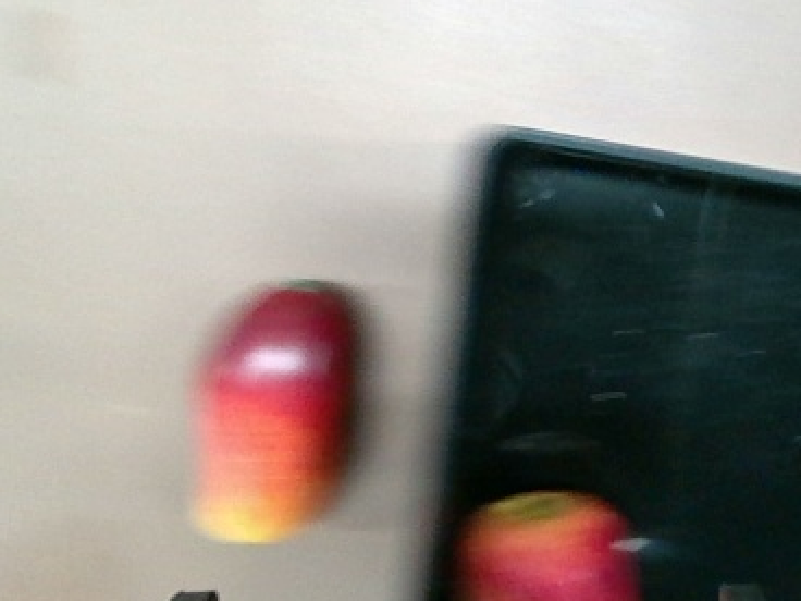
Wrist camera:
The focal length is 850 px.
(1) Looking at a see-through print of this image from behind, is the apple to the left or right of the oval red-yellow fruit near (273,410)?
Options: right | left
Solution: left
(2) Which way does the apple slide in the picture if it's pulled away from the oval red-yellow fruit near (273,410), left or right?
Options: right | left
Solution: right
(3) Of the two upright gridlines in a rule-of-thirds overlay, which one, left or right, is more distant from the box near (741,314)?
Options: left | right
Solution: left
